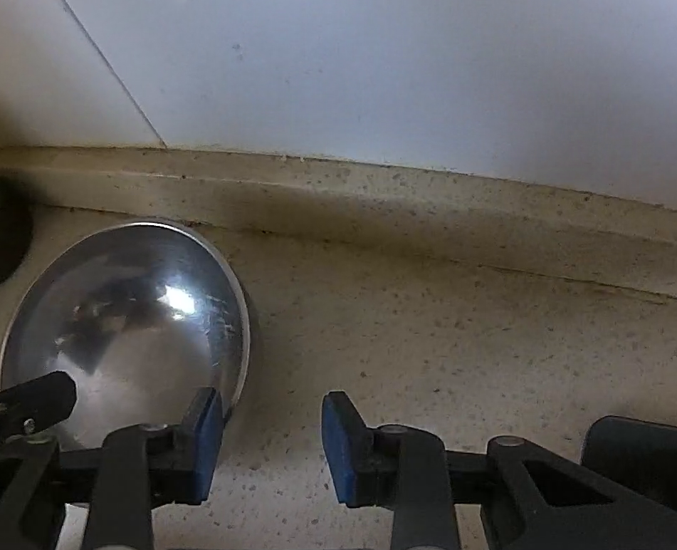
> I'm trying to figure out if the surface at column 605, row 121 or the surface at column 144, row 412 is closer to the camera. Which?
the surface at column 605, row 121
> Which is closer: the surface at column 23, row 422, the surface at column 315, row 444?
the surface at column 23, row 422
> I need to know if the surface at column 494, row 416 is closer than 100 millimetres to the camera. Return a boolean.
false
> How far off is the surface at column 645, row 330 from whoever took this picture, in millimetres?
207 millimetres
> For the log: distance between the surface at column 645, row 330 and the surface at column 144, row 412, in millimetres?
215 millimetres
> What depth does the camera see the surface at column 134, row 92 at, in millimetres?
205 millimetres
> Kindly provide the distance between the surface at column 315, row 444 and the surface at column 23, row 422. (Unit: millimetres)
117 millimetres
